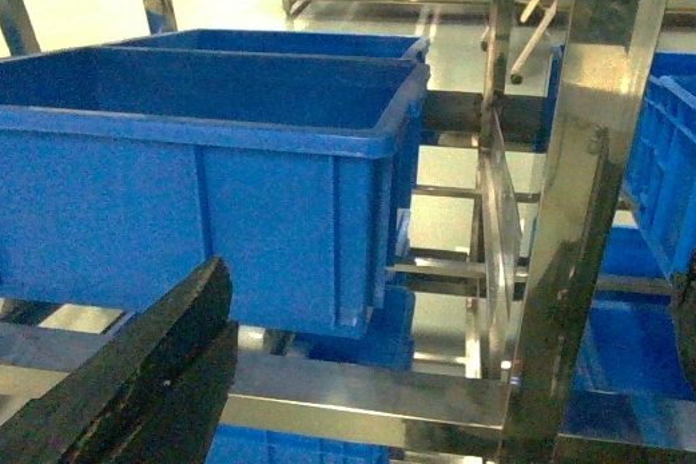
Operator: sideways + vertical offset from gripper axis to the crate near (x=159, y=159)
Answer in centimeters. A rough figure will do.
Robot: 19 centimetres left and 13 centimetres down
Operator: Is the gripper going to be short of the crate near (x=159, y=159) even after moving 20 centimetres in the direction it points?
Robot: yes
